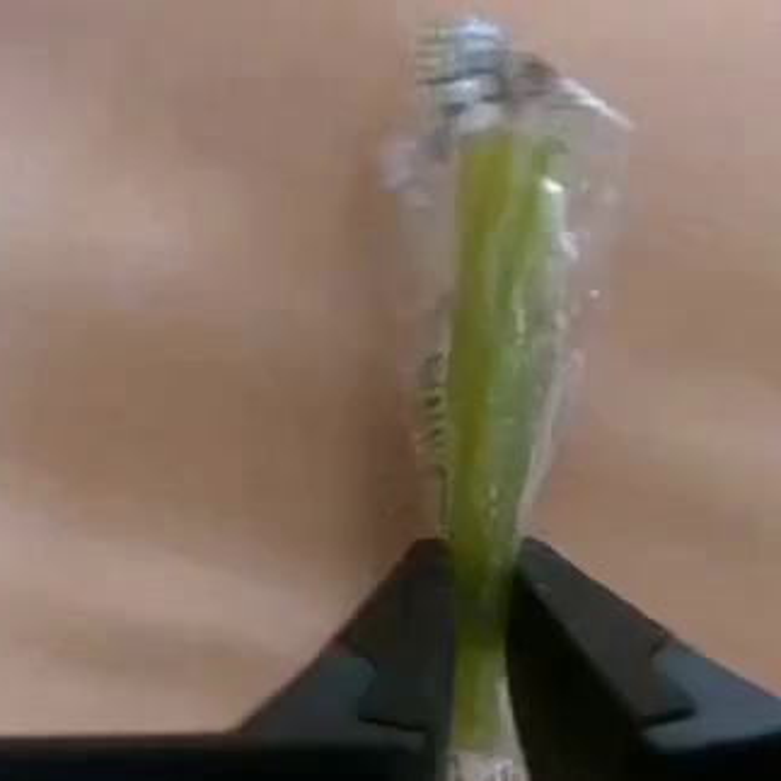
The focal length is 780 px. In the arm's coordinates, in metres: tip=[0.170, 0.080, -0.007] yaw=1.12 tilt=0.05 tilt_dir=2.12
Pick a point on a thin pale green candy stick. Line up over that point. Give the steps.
Thin pale green candy stick: pixel (487, 363)
Where the gripper would land: (479, 533)
Gap right in the picture ≈ -0.002 m
Gap up in the picture ≈ 0.031 m
Picture right, in the arm's axes = (cos(yaw), sin(yaw)) = (cos(1.12), sin(1.12)) = (0.436, 0.900)
Picture up, in the arm's axes = (-sin(yaw), cos(yaw)) = (-0.900, 0.436)
Move = gap right × picture right + gap up × picture up = -0.002 × (0.436, 0.900) + 0.031 × (-0.900, 0.436) = (-0.029, 0.012) m
New position = tip + move = (0.170, 0.080) + (-0.029, 0.012) = (0.141, 0.092) m
Distance to move = √((-0.029)² + 0.012²) = 0.031 m
Lined up before the move (within 0.02 m)? 0.031 ≥ 0.02, so no
